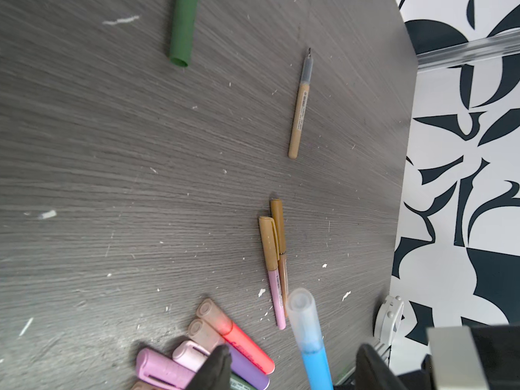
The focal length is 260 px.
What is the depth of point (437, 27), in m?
0.624
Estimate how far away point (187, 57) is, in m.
0.177
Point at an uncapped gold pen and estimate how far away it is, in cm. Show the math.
Location: (299, 110)
Opposite edges: (292, 158), (310, 49)
Span in pixels = √((310 - 292)² + (158 - 49)²) = 110 px
True span ≈ 12.3 cm
Depth = focal length · true span / span in pixels = 260 · 12.3 / 110 = 29.1 cm
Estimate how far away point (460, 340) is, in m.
0.126
